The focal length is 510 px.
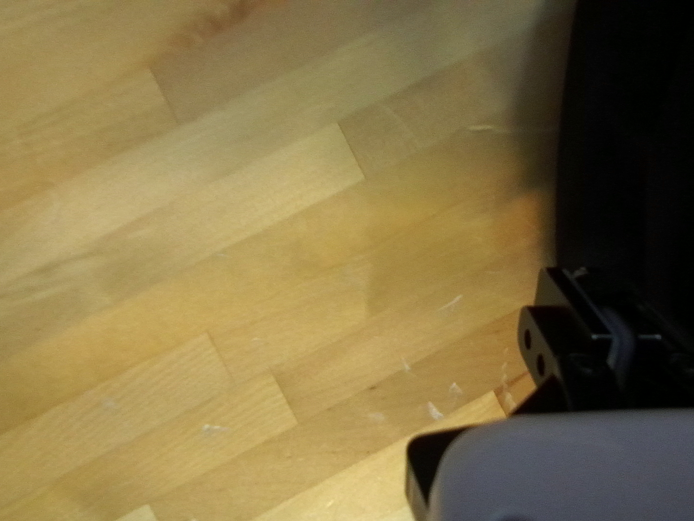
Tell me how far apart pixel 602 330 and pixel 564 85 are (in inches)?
5.97

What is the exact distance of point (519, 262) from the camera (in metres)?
0.229

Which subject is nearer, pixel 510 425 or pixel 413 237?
pixel 510 425

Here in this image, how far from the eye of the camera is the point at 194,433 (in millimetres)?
226

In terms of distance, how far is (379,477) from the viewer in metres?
0.229

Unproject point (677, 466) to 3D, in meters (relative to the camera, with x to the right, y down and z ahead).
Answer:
(0.047, 0.029, 0.070)

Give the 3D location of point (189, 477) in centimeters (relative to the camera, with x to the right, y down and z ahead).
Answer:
(-7.0, 9.7, 22.6)

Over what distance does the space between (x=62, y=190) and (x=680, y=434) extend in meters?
0.234

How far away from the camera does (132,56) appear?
0.223 m

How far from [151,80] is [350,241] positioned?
110 millimetres

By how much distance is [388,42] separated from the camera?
227 mm

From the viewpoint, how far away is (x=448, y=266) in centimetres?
22.8

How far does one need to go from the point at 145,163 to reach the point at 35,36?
68 millimetres

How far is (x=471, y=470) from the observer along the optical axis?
7.3cm

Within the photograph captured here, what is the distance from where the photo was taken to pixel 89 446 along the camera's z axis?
0.225 meters

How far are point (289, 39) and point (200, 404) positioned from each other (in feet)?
0.543

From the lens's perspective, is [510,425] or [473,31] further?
[473,31]

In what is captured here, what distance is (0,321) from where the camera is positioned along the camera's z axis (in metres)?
0.223

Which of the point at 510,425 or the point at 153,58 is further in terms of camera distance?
the point at 153,58

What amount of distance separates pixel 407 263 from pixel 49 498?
0.187m

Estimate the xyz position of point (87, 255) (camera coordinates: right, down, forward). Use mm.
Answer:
(-111, -2, 224)
